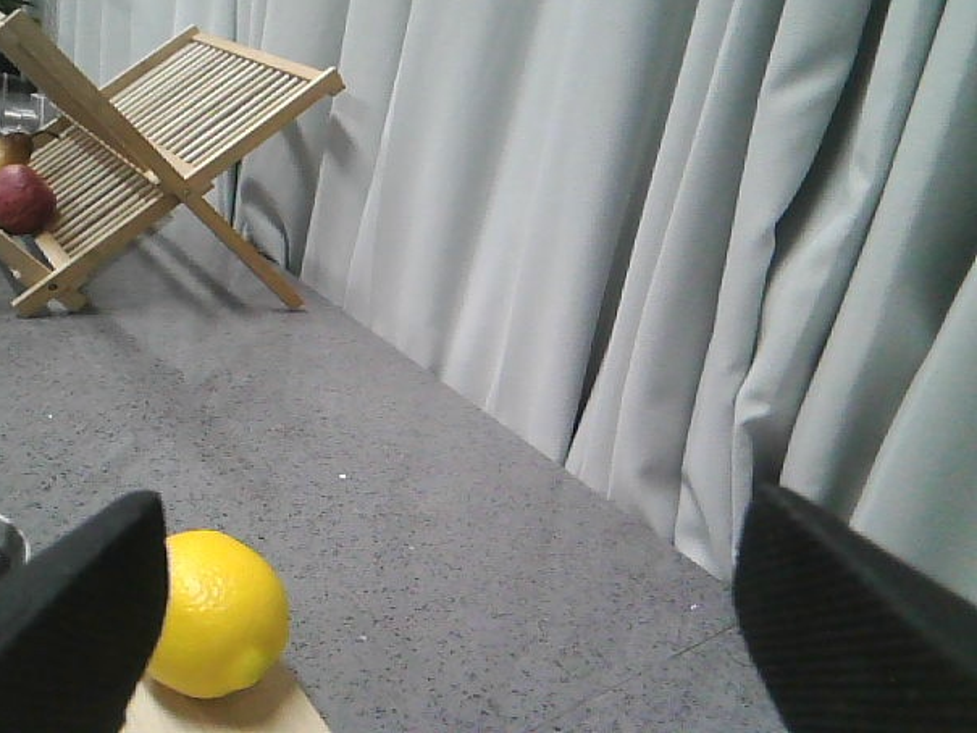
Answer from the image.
> Find the gripper displacement, left-right and up-down in the camera view, that aligns it with the lemon seen at 228,615.
left 98 mm; down 161 mm
> how far ahead along the gripper direction is the lemon seen at 228,615
175 mm
